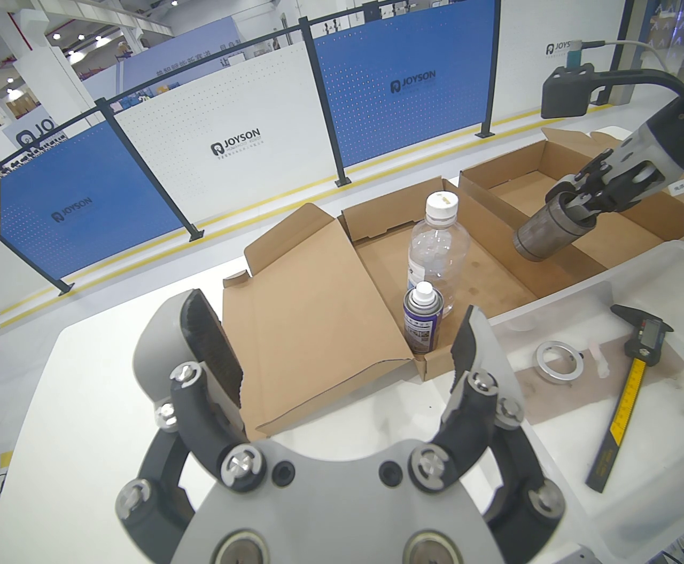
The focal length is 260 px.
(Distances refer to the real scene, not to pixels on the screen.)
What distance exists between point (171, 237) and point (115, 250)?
0.540 metres

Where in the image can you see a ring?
[558,359]

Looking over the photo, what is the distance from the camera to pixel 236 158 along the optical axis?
2079 millimetres

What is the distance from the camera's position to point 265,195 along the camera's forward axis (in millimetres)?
2360

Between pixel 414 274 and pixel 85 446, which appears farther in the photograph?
pixel 85 446

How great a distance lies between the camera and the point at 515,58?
6.466ft

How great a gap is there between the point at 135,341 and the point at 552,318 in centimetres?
68.3

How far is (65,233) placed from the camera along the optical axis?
82.26 inches

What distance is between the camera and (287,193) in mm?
2405

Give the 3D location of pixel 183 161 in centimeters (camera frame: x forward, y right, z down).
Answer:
(198.8, -123.3, -105.5)

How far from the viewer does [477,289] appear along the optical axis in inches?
15.28

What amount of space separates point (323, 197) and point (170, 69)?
1.496 meters

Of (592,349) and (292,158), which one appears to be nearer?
(592,349)

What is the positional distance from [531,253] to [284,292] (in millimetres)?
357

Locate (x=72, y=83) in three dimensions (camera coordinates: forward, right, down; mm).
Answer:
(1703, -2016, -1603)

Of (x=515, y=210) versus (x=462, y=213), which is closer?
(x=515, y=210)

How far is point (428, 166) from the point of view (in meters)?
2.228

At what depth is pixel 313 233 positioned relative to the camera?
487mm

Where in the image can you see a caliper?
[626,407]
